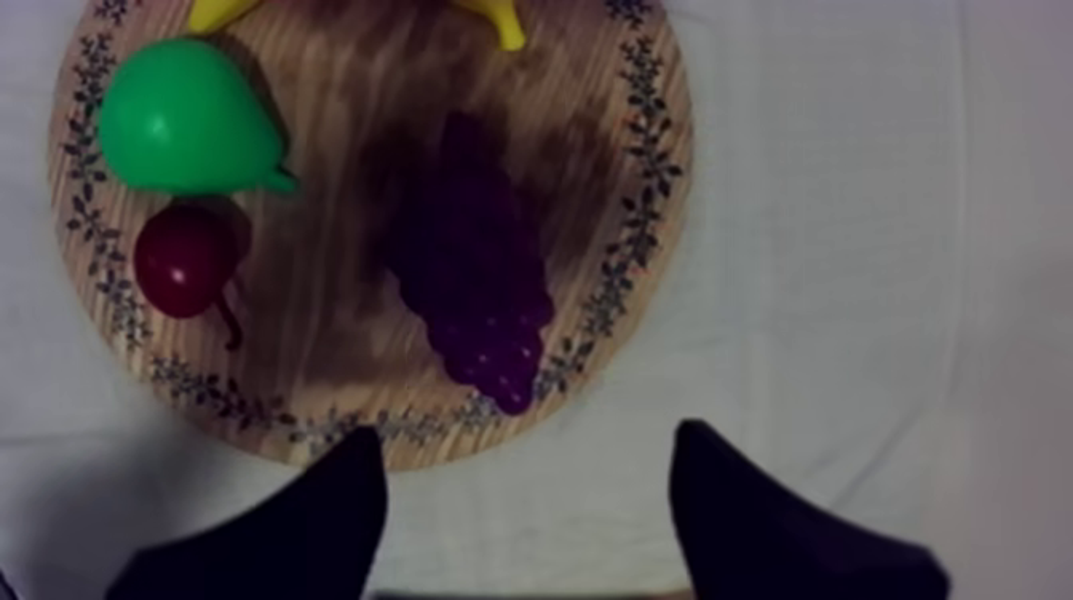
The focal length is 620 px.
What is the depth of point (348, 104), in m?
0.250
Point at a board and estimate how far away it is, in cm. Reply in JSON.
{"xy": [642, 193], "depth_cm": 28.6}
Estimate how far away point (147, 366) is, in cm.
24.3
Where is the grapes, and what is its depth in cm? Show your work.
Pixel: (470, 284)
Opposite edges: (408, 307), (534, 237)
Span in pixels = √((534 − 408)² + (307 − 237)²) = 144 px
Actual span ≈ 5.7 cm
Depth = focal length × actual span / span in pixels = 620 × 5.7 / 144 = 24.5 cm
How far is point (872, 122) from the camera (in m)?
0.318
